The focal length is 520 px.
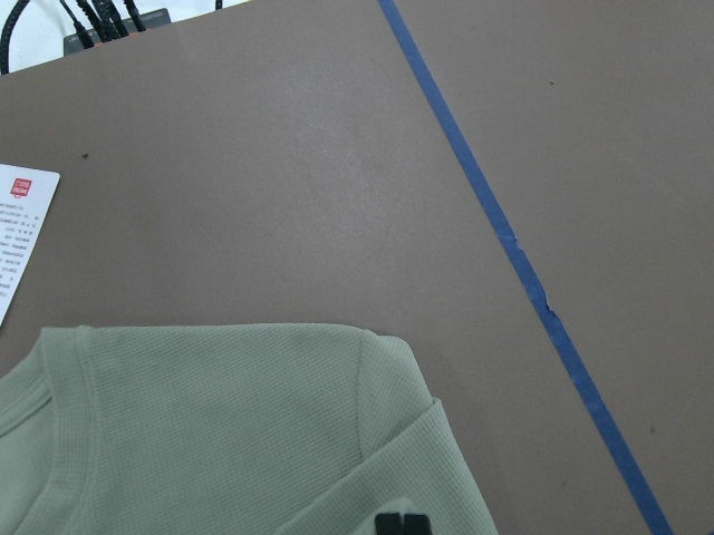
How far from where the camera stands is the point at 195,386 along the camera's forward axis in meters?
0.268

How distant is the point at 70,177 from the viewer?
1.014ft

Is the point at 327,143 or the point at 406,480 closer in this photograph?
the point at 406,480

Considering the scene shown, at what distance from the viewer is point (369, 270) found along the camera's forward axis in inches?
11.49

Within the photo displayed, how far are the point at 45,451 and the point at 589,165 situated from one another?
341mm

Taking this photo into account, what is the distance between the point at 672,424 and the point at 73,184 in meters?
0.360

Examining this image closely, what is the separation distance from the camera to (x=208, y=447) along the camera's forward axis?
25.8cm

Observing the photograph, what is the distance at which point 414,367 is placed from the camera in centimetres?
26.3

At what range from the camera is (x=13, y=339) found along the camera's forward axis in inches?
10.89

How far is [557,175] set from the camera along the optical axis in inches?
12.35

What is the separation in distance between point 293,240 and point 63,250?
0.131 metres

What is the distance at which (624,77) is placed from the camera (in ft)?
1.111

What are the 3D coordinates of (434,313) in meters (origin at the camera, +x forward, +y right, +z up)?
(0.284, 0.042, -0.026)

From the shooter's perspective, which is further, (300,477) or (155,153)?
(155,153)

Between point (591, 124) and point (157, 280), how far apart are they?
28.0 cm

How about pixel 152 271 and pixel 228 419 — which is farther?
pixel 152 271

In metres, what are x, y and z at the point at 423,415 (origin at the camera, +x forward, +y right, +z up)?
(0.252, 0.032, -0.073)

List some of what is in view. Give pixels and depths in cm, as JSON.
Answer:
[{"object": "shirt", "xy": [224, 436], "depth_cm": 25.9}]
